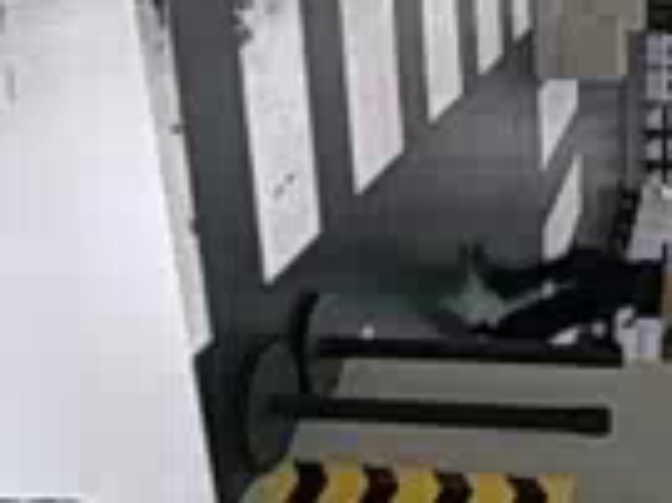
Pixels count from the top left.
Comparing the surface at (246,380) with the surface at (460,276), the nearer to the camera is the surface at (246,380).
Comparing the surface at (271,42) with the surface at (107,156), the nearer to the camera is the surface at (107,156).
Comparing the surface at (420,156) with the surface at (201,112), the nearer to the camera is the surface at (201,112).
By my estimate, the surface at (246,231) is 2.7 m from the camera.
A straight line from the surface at (107,156) to the surface at (460,276) would be 4.3 m long.
The straight-line distance between the surface at (246,380) and the surface at (420,156) is 1.7 m.
Between the surface at (246,231) and the surface at (271,42), the distance is 0.5 m.
